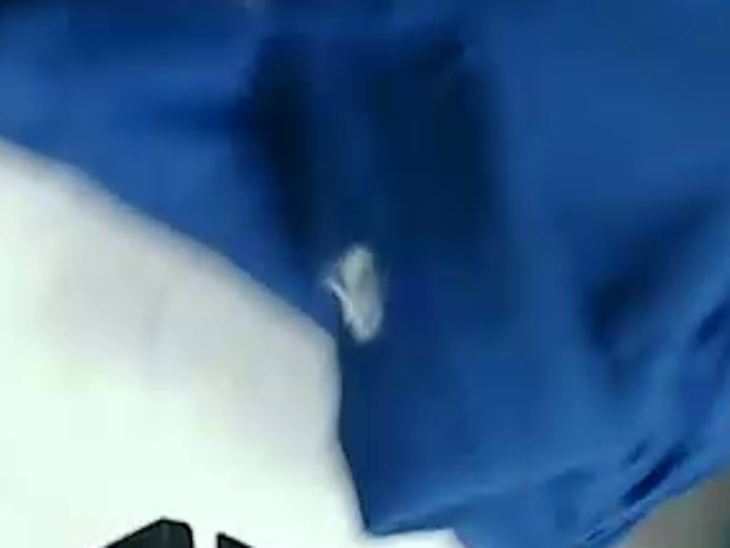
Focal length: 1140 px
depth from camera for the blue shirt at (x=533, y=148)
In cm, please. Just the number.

17.6

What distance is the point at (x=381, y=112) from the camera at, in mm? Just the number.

179

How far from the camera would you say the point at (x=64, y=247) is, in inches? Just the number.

7.8

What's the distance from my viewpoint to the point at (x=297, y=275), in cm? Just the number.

19.0

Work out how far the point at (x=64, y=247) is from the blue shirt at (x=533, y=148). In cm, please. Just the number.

8.2

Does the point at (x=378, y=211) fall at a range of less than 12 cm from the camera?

No.

